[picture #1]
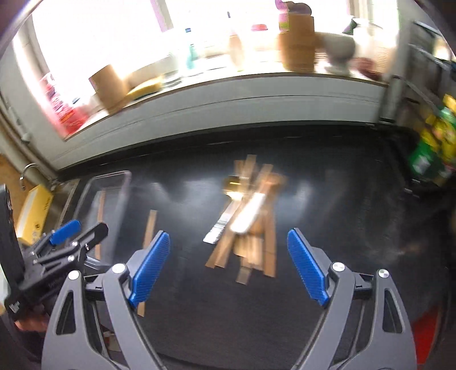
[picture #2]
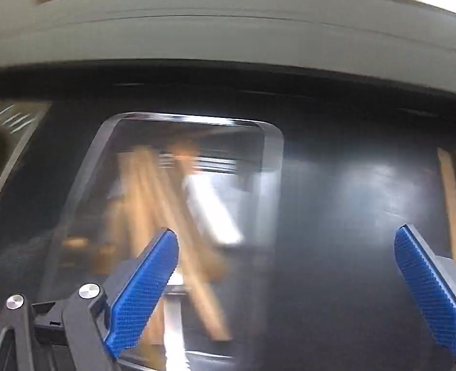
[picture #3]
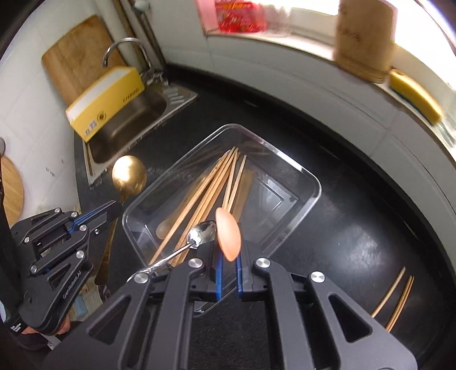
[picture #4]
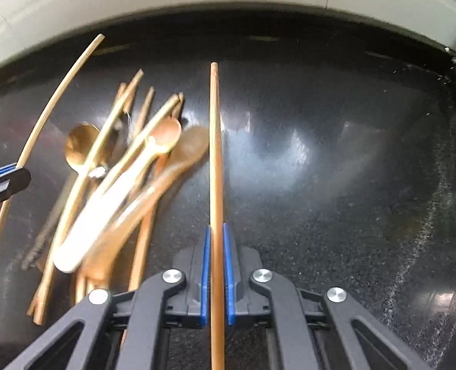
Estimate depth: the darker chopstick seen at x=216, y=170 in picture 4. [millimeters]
Looks like 142 mm.
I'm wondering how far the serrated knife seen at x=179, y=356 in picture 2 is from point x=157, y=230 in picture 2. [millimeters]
They're about 135 mm apart.
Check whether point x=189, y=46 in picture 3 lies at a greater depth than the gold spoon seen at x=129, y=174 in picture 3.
yes
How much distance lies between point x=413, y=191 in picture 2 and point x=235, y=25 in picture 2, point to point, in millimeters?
Roughly 318 mm.
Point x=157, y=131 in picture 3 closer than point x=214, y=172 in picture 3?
no
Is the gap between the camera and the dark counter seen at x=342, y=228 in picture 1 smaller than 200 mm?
no
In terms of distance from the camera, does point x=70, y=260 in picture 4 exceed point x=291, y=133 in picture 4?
no
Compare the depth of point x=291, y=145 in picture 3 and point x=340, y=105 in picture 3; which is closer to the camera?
Going with point x=340, y=105 in picture 3.
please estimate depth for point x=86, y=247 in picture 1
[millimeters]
Maybe 123 mm.
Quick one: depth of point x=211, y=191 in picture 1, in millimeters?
Roughly 385 mm from the viewpoint.
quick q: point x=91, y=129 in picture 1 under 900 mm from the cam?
yes
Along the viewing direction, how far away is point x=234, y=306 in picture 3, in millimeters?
Somewhere near 216 mm.
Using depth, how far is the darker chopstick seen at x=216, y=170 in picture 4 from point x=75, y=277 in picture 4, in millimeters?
My estimate is 140 mm.
